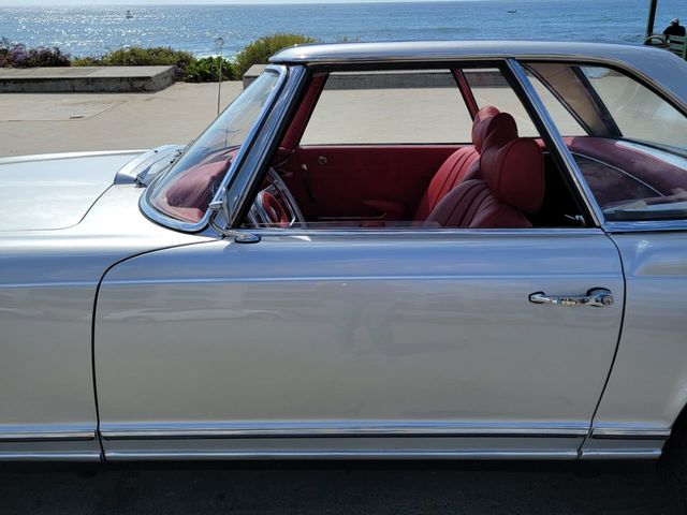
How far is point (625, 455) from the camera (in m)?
1.167
